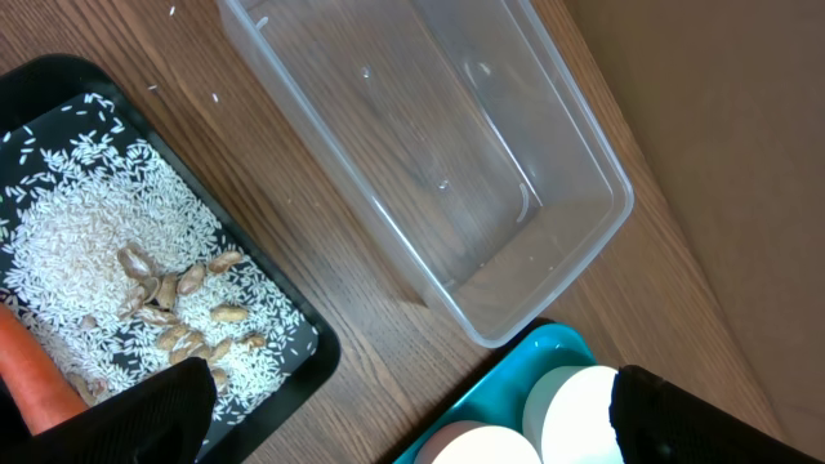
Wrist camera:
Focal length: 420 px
### Compared with the spot now at the image centre, does the carrot located at x=49, y=404 slip out of the picture earlier or later when the camera turns right?
Options: later | earlier
earlier

### If the black tray located at x=58, y=76 were nudged toward the picture's centre line, which way would it travel, right or left?
Options: left | right
right

### If the teal tray located at x=551, y=348 were slid straight up to the top edge of the photo, would it still be in the right half?
Options: yes | no
yes

### If the carrot located at x=49, y=404 is the target, which direction of camera turn would worsen the aim, left or right?
Options: right | left
right

